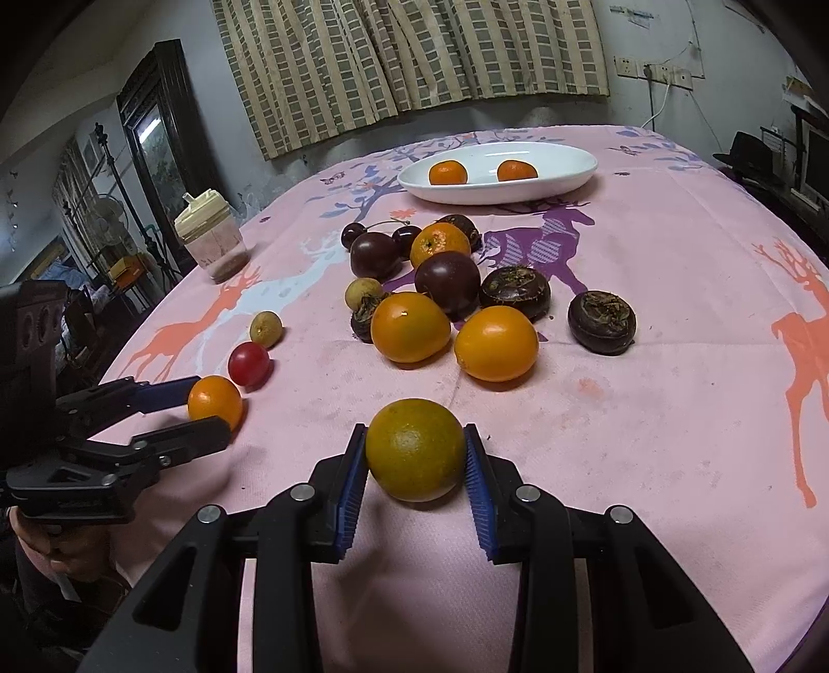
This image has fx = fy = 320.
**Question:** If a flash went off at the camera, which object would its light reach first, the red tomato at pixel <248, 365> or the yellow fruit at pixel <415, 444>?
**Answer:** the yellow fruit

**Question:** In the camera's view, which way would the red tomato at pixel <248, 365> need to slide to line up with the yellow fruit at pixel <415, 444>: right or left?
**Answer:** right

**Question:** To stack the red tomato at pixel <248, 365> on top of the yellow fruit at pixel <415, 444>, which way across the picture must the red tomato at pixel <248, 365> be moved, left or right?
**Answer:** right

